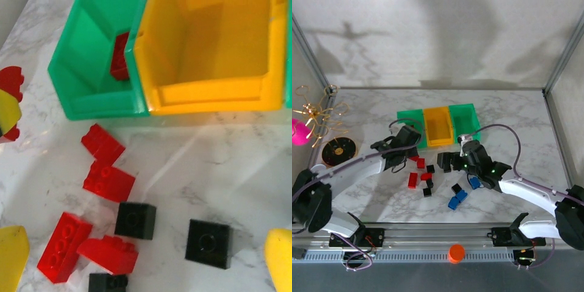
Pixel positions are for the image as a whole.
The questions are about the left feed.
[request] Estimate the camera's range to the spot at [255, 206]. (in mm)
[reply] 198 mm.
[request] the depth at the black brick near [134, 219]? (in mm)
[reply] 221 mm.
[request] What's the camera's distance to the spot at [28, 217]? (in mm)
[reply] 316 mm.
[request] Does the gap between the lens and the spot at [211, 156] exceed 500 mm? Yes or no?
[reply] No.
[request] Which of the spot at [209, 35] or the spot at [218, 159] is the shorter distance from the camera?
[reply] The spot at [218, 159].
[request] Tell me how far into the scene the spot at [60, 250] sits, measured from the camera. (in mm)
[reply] 250 mm.
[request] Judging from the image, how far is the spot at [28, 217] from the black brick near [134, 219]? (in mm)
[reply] 176 mm.
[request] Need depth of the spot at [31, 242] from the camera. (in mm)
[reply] 296 mm.
